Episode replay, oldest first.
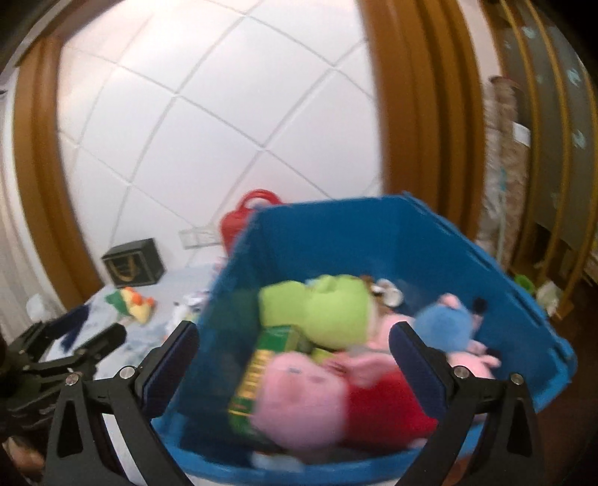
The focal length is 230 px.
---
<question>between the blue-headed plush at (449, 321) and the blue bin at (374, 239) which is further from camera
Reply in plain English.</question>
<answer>The blue bin is farther.</answer>
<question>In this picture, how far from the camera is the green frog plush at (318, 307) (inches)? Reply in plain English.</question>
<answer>That's 14.5 inches.</answer>
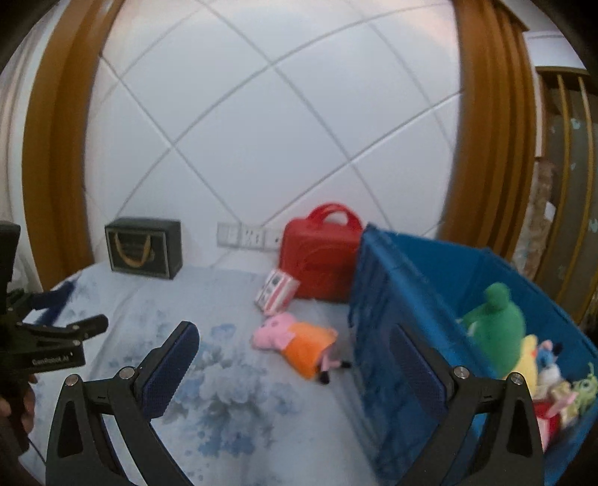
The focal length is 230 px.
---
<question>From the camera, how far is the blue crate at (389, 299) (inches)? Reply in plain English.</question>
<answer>The blue crate at (389, 299) sits about 12.3 inches away.</answer>
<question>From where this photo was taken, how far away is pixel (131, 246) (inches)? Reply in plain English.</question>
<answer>Somewhere near 24.9 inches.</answer>
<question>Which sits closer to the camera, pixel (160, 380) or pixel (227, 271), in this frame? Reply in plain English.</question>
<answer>Closer: pixel (160, 380)</answer>
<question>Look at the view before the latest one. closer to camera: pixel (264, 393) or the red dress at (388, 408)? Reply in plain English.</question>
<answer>The red dress at (388, 408) is closer to the camera.</answer>
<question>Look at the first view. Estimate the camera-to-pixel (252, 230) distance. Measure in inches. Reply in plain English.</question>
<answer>Roughly 18.0 inches from the viewpoint.</answer>
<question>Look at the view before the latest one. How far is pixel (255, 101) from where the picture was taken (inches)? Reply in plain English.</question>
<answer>Approximately 27.1 inches.</answer>
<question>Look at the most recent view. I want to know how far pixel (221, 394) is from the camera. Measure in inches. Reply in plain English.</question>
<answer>Depth: 14.9 inches.</answer>
